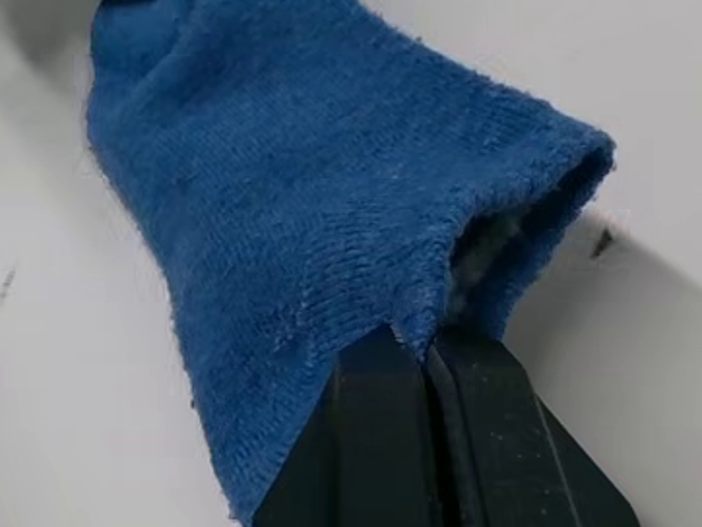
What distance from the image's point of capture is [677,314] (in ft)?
0.463

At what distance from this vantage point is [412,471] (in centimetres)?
6.5

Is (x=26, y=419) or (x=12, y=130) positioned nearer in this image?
(x=26, y=419)

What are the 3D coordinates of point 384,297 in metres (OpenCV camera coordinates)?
(0.005, 0.005, 0.106)

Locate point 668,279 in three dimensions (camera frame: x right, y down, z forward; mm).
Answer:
(61, 3, 145)

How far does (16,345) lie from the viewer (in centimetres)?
19.1

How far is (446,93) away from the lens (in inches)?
5.48

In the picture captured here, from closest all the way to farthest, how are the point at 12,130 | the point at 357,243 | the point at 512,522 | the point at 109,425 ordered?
the point at 512,522, the point at 357,243, the point at 109,425, the point at 12,130

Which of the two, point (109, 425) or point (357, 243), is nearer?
point (357, 243)

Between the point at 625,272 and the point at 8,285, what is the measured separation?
0.156 m

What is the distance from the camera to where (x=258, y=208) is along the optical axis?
0.141m

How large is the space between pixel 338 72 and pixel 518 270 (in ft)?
0.213

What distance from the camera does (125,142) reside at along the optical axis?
180 millimetres

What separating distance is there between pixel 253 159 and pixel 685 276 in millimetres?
87

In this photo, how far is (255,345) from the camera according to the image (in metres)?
0.122

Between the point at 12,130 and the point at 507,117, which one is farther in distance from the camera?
the point at 12,130

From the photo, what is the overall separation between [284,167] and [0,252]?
108mm

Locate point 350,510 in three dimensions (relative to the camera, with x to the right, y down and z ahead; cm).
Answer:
(0.0, 2.0, 6.2)

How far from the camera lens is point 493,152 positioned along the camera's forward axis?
0.125 metres

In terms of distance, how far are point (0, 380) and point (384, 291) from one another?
12.4cm

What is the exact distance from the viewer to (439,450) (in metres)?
0.072

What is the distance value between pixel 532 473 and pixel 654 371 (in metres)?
0.081

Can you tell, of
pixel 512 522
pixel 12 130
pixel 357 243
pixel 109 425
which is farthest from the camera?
pixel 12 130
